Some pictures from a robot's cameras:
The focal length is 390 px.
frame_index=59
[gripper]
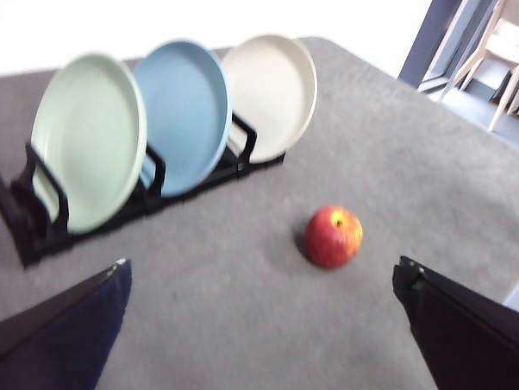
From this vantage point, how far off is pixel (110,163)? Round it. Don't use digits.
Forty-five centimetres.
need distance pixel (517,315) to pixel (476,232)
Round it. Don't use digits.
Sixty-one centimetres.
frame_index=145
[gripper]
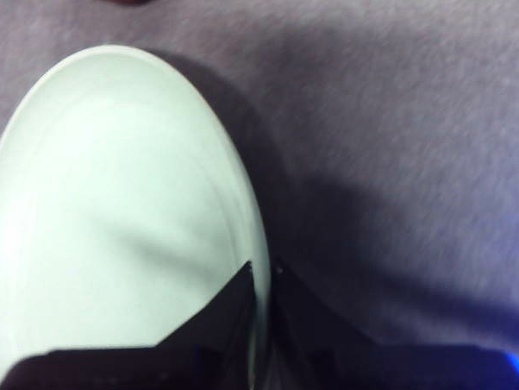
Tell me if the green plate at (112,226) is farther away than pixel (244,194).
Yes.
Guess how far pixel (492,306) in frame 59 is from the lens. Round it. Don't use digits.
Ten centimetres.
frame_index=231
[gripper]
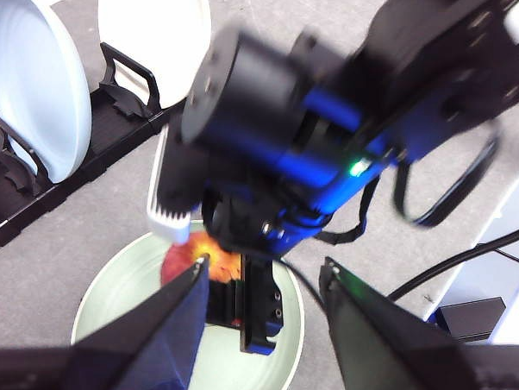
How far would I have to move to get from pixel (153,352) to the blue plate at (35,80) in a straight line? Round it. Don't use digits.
Forty-five centimetres.
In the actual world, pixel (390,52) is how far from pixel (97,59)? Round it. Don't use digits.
Fifty-six centimetres.
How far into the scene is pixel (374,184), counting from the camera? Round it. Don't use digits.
Twenty-five centimetres.
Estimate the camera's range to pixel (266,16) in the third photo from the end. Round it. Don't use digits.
One hundred one centimetres.
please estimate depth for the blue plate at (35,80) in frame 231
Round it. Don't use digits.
Forty-four centimetres.
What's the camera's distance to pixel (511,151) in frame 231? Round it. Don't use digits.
Forty-six centimetres.
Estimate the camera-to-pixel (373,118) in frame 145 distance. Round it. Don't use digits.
Fourteen centimetres.
